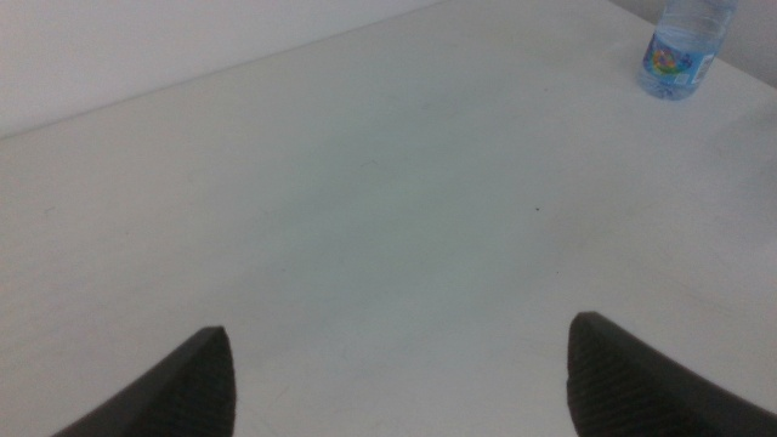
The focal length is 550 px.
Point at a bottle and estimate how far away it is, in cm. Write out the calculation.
Pixel: (682, 49)
Opposite edges: (653, 31), (715, 56)
Apparent size = sqrt((715 - 653)^2 + (56 - 31)^2) = 67 px
Physical size ≈ 6.3 cm
Distance = focal length * physical size / apparent size = 550 * 6.3 / 67 = 51.7 cm
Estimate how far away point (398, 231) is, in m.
0.467
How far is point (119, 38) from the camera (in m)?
0.521
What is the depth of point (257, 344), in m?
0.391
